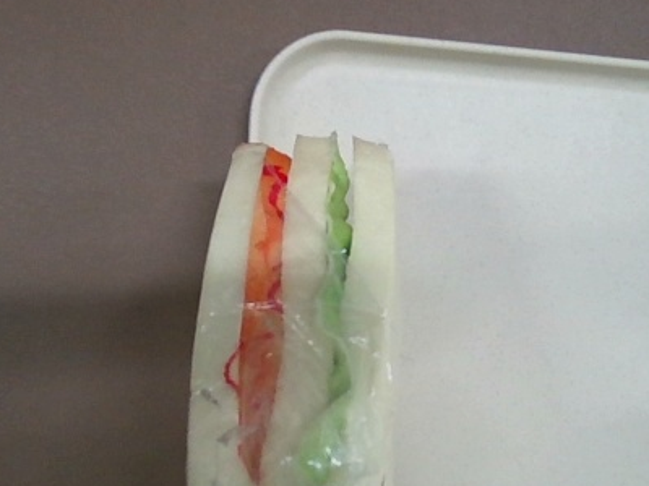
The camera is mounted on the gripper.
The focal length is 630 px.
the bare tabletop near (39, 208) range from camera (meters) = 0.260
pixel (244, 154) range from camera (meters) = 0.199
the tray near (622, 339) range from camera (meters) = 0.257
